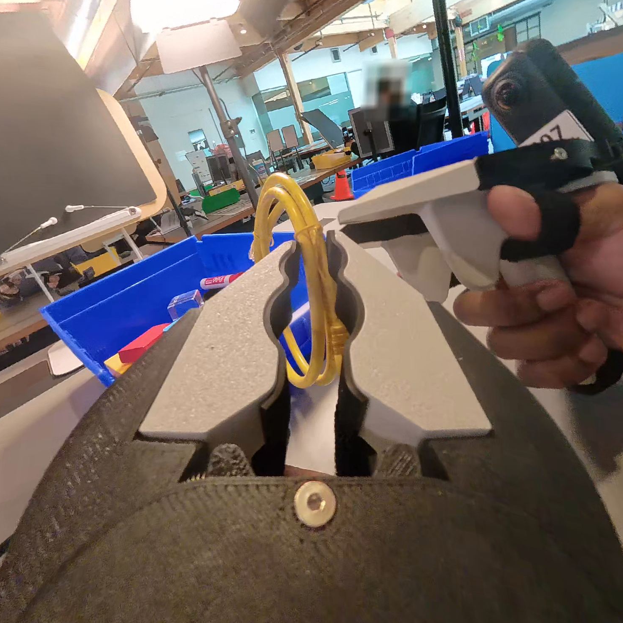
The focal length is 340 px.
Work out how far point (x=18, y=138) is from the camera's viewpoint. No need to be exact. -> I'd say 0.50 m.
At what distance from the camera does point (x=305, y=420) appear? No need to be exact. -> Roughly 0.27 m.
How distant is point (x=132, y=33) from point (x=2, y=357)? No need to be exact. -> Roughly 3.88 m in a straight line.
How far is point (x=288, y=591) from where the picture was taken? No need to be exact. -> Estimated at 0.05 m.
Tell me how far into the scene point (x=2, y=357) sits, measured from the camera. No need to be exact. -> Close to 1.52 m.
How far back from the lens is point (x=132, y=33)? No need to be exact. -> I'd say 3.46 m.
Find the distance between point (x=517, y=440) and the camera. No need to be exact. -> Point (x=517, y=440) sits about 0.06 m away.
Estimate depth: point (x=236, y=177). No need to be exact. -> That's 3.94 m.
